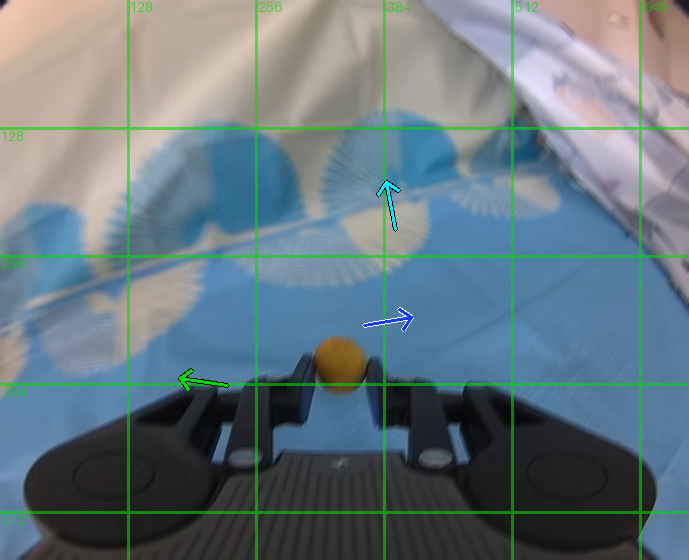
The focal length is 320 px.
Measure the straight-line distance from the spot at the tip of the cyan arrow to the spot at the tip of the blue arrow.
28.6 centimetres
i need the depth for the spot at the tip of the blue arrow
27.9 centimetres
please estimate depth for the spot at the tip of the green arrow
24.5 centimetres
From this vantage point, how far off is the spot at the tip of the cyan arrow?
49.0 centimetres
